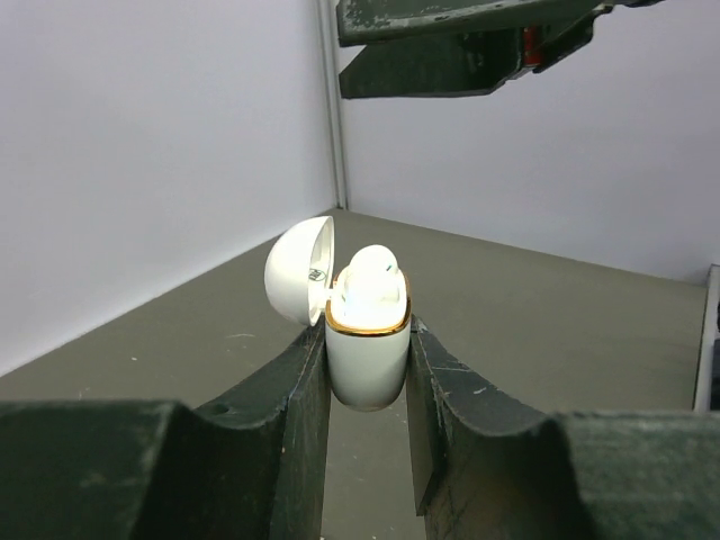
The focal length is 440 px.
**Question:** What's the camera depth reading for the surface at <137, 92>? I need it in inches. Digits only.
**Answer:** 25.3

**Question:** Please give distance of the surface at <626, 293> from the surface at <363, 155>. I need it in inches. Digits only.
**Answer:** 23.3

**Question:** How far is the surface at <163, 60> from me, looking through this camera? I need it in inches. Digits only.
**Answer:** 26.0

